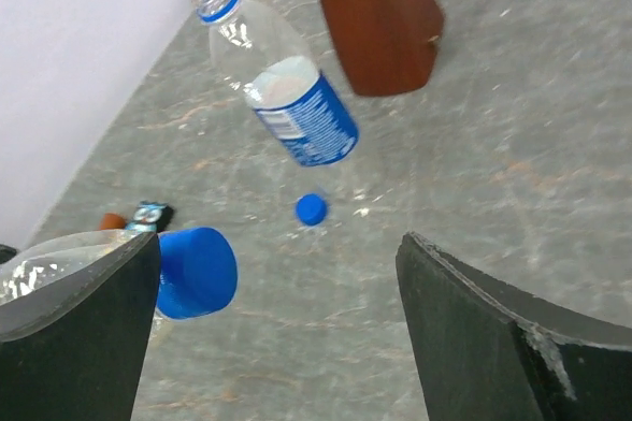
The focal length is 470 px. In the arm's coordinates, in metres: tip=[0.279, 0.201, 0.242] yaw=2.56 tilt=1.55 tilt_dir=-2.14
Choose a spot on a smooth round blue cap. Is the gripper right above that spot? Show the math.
Smooth round blue cap: pixel (199, 277)
Where the gripper would land: (453, 398)
Gap right in the image ~ -0.030 m
Gap up in the image ~ -0.005 m (measured parallel to the ground, though from here the point appears above the landing spot)
Image right, in the arm's axes = (cos(yaw), sin(yaw)) = (cos(2.56), sin(2.56)) = (-0.836, 0.549)
Image up, in the arm's axes = (-sin(yaw), cos(yaw)) = (-0.549, -0.836)
Move = gap right * image right + gap up * image up = -0.030 * (-0.836, 0.549) + (-0.005) * (-0.549, -0.836) = (0.028, -0.012) m
New position = tip + move = (0.279, 0.201) + (0.028, -0.012) = (0.307, 0.189) m
Length of the move = sqrt(0.028**2 + (-0.012)**2) = 0.030 m
Lined up (within 0.02 m)? 0.030 >= 0.02, so no
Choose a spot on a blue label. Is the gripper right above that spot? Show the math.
Blue label: pixel (313, 125)
Where the gripper would land: (453, 398)
Gap right in the image ~ -0.037 m
Gap up in the image ~ 0.172 m
Image right, in the arm's axes = (cos(yaw), sin(yaw)) = (cos(2.56), sin(2.56)) = (-0.836, 0.549)
Image up, in the arm's axes = (-sin(yaw), cos(yaw)) = (-0.549, -0.836)
Move = gap right * image right + gap up * image up = -0.037 * (-0.836, 0.549) + 0.172 * (-0.549, -0.836) = (-0.063, -0.164) m
New position = tip + move = (0.279, 0.201) + (-0.063, -0.164) = (0.216, 0.037) m
Length of the move = sqrt((-0.063)**2 + (-0.164)**2) = 0.176 m
Lined up (within 0.02 m)? 0.176 >= 0.02, so no
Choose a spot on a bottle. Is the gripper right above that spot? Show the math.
Bottle: pixel (261, 58)
Where the gripper would land: (453, 398)
Gap right in the image ~ -0.041 m
Gap up in the image ~ 0.177 m
Image right, in the arm's axes = (cos(yaw), sin(yaw)) = (cos(2.56), sin(2.56)) = (-0.836, 0.549)
Image up, in the arm's axes = (-sin(yaw), cos(yaw)) = (-0.549, -0.836)
Move = gap right * image right + gap up * image up = -0.041 * (-0.836, 0.549) + 0.177 * (-0.549, -0.836) = (-0.063, -0.170) m
New position = tip + move = (0.279, 0.201) + (-0.063, -0.170) = (0.216, 0.031) m
Length of the move = sqrt((-0.063)**2 + (-0.170)**2) = 0.181 m
Lined up (within 0.02 m)? 0.181 >= 0.02, so no
